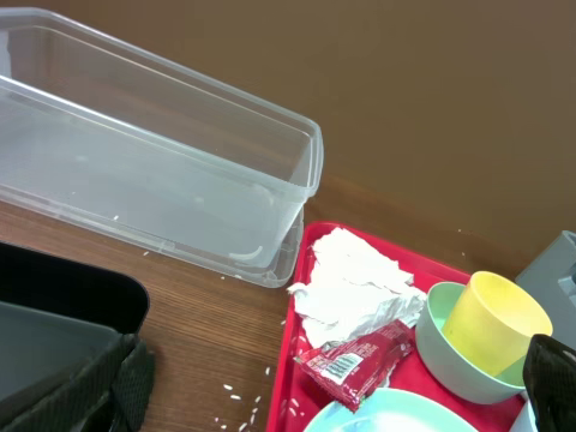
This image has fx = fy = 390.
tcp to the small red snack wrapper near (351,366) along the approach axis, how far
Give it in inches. 5.4in.
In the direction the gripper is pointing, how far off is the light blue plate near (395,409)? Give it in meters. 0.124m.
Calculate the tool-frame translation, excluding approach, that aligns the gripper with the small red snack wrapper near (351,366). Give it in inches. Right by 0.4in, down by 5.9in.
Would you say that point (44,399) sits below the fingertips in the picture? Yep.
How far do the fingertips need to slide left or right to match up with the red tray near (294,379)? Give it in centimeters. Left by 3.2cm.
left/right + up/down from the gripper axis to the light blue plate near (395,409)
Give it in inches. Right by 1.7in, down by 7.2in.
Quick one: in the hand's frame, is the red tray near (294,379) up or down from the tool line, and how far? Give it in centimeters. Down by 15.9cm.
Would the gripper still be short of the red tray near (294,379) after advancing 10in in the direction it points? Nope.
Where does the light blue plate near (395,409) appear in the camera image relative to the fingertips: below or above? Below.
